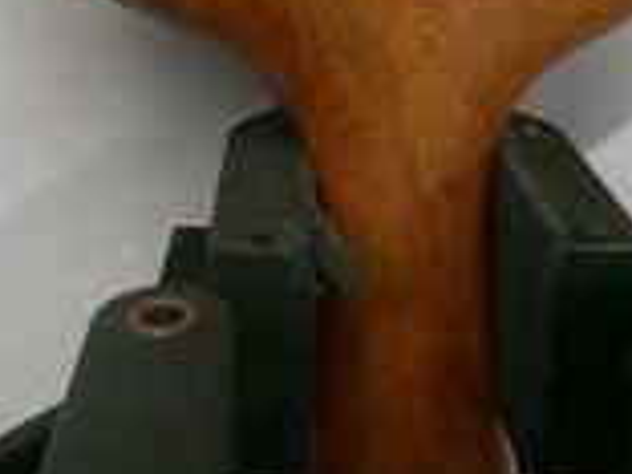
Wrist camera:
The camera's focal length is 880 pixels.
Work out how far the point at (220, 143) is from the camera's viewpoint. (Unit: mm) Roughly 116 mm.
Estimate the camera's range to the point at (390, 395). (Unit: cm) Roughly 8.0 cm.
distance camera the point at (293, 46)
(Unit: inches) Roughly 3.0 in.
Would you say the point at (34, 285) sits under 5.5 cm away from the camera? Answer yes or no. No.
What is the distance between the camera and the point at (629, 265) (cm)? Roughly 7.2 cm.
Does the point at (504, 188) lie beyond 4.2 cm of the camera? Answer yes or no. Yes.
